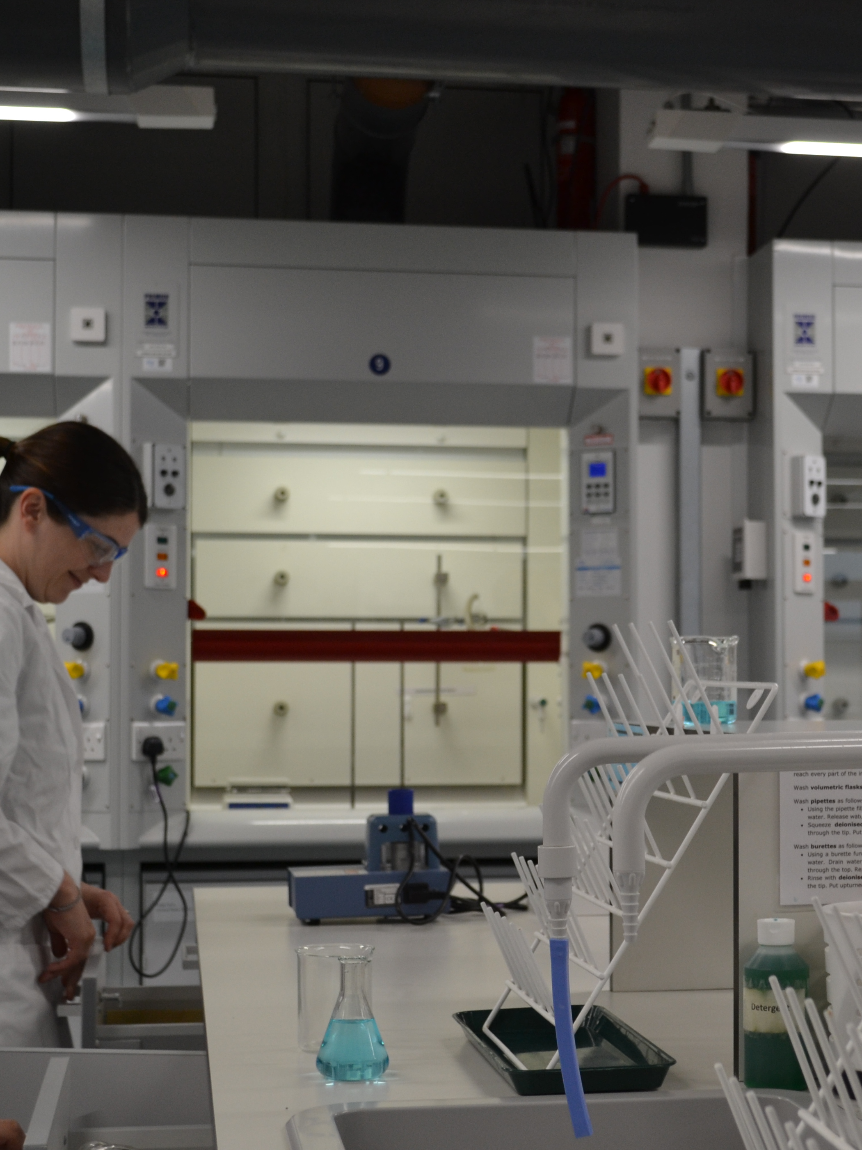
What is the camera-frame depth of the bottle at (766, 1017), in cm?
188.1
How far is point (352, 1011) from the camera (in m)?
1.901
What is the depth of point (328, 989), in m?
2.095
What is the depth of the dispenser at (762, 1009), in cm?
188.1
